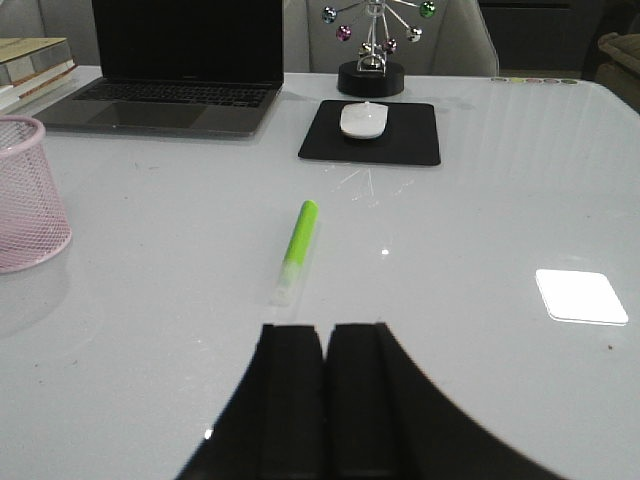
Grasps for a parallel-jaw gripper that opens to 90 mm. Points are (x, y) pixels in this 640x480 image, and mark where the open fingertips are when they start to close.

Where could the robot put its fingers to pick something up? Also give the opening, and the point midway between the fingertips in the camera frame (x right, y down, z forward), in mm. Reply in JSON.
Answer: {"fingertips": [[281, 237], [323, 241]], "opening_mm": 37, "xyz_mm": [-12, 9, 428]}

